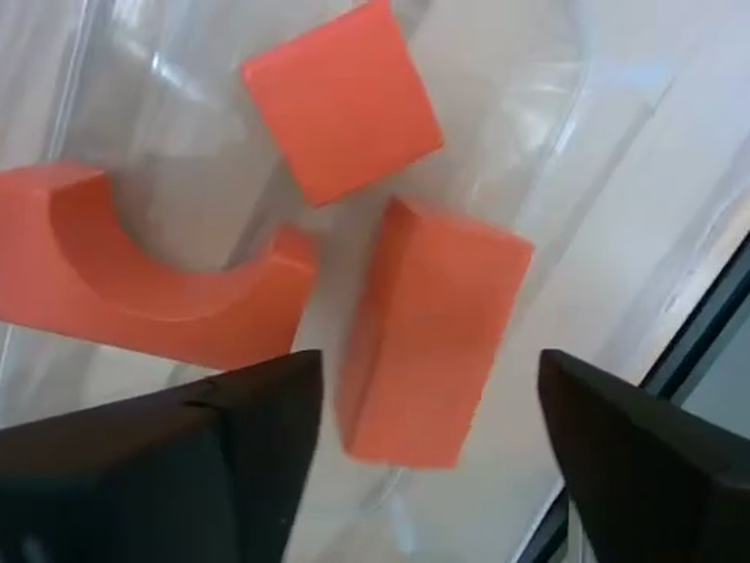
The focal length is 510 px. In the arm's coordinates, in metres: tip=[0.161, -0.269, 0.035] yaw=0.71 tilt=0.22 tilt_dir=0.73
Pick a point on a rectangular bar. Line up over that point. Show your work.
Rectangular bar: pixel (432, 332)
Where the gripper would land: (419, 351)
Gap right in the picture ≈ 0.003 m
Gap up in the picture ≈ 0.004 m
Picture right, in the arm's axes = (cos(yaw), sin(yaw)) = (cos(0.71), sin(0.71)) = (0.758, 0.652)
Picture up, in the arm's axes = (-sin(yaw), cos(yaw)) = (-0.652, 0.758)
Move = gap right · picture right + gap up · picture up = 0.003 · (0.758, 0.652) + 0.004 · (-0.652, 0.758) = (0.000, 0.005) m
Target = tip + move = (0.161, -0.269) + (0.000, 0.005) = (0.161, -0.264) m
Distance to move = √(0.000² + 0.005²) = 0.005 m
Lined up before the move (within 0.02 m)? 0.005 < 0.02, so yes
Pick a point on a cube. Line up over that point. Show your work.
Cube: pixel (342, 102)
Where the gripper would land: (419, 351)
Gap right in the picture ≈ -0.017 m
Gap up in the picture ≈ 0.055 m
Picture right, in the arm's axes = (cos(yaw), sin(yaw)) = (cos(0.71), sin(0.71)) = (0.758, 0.652)
Picture up, in the arm's axes = (-sin(yaw), cos(yaw)) = (-0.652, 0.758)
Move = gap right · picture right + gap up · picture up = -0.017 · (0.758, 0.652) + 0.055 · (-0.652, 0.758) = (-0.049, 0.031) m
Target = tip + move = (0.161, -0.269) + (-0.049, 0.031) = (0.112, -0.238) m
Distance to move = √((-0.049)² + 0.031²) = 0.058 m
Lined up before the move (within 0.02 m)? 0.058 ≥ 0.02, so no
